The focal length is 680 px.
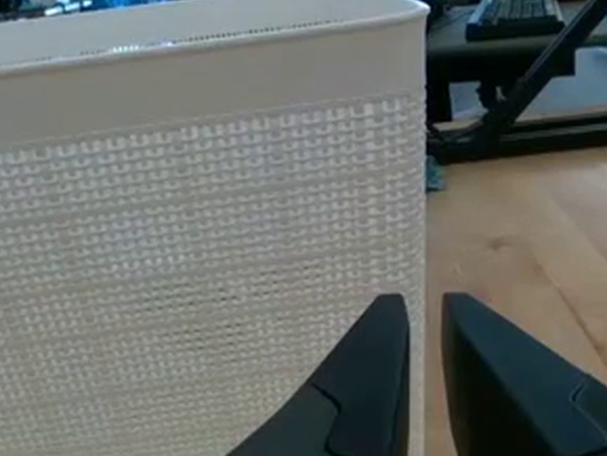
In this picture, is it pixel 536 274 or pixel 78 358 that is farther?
pixel 536 274

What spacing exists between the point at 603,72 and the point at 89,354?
0.724 meters

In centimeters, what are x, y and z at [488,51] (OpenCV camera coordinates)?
(28.1, -26.8, 100.3)

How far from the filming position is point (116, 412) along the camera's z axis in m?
0.256

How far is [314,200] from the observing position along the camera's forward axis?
217 millimetres

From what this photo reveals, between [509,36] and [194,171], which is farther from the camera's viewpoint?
[509,36]

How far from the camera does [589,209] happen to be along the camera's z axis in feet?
1.882

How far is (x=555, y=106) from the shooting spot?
0.785 metres

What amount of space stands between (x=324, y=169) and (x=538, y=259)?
1.134 ft

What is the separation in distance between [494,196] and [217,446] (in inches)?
17.52

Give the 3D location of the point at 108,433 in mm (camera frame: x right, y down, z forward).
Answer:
(-72, 76, 260)

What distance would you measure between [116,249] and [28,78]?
59 millimetres

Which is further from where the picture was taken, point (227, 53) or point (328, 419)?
point (227, 53)

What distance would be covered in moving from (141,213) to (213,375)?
6.7 cm

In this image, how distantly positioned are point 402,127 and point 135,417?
0.473 ft

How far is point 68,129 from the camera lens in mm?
206

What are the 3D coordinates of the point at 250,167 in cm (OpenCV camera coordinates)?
(-1.6, -1.9, 21.2)

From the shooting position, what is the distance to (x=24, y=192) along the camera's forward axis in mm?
215

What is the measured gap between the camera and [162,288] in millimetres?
231

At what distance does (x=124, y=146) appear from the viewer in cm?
20.8

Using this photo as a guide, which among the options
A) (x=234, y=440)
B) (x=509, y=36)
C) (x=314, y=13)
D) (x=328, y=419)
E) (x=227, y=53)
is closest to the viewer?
(x=328, y=419)

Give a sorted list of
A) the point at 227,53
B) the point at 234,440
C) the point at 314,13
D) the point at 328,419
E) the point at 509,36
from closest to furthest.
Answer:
the point at 328,419
the point at 227,53
the point at 234,440
the point at 314,13
the point at 509,36

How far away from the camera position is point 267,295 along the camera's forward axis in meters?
0.233
